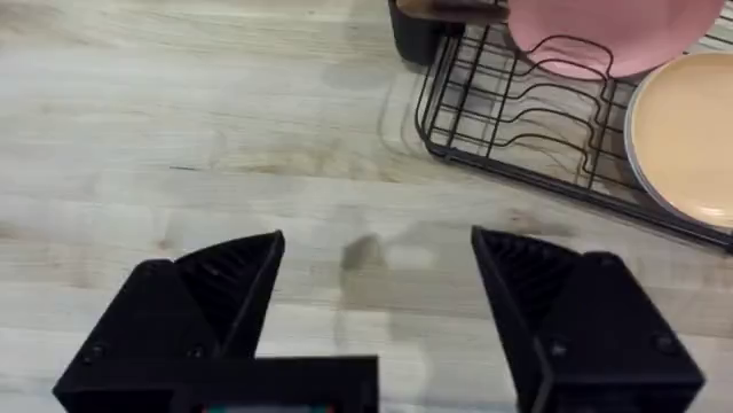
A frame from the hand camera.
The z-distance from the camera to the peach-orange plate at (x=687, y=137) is 0.422 m.
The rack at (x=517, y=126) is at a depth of 0.461 m.
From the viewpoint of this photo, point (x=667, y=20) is 0.391 m away.
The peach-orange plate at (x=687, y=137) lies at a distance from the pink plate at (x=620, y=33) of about 0.125 m.
